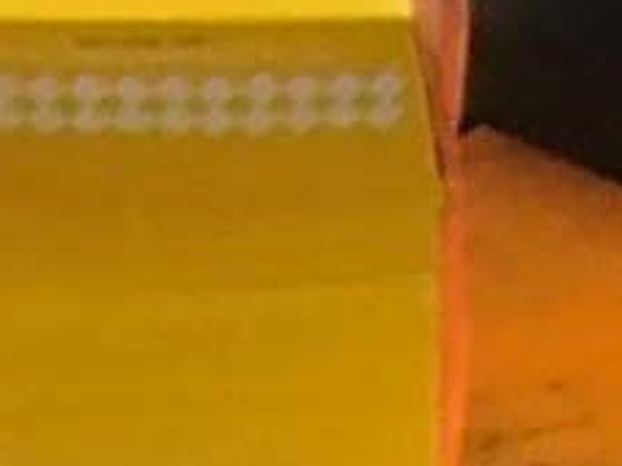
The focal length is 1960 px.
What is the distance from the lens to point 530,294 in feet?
1.864

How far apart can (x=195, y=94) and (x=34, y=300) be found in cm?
6.2

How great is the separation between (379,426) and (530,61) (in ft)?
1.195

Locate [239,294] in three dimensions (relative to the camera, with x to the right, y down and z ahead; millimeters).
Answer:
(-14, 12, 375)

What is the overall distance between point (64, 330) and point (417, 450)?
0.075 meters

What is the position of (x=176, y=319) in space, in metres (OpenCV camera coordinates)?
(-0.026, 0.017, 0.377)

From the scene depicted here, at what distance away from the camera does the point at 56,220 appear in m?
0.367

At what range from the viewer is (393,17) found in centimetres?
32.6

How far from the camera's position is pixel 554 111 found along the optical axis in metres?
0.716

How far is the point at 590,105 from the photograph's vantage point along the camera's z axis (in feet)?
2.255

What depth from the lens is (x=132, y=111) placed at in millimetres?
340

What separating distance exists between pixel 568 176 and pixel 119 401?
337mm

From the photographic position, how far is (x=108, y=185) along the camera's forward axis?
0.363 meters

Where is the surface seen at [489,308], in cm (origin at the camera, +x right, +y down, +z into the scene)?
(5.0, 2.1, 55.1)

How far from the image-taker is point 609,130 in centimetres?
67.5

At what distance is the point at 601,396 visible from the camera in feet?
1.594

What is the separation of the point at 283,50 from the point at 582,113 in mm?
373
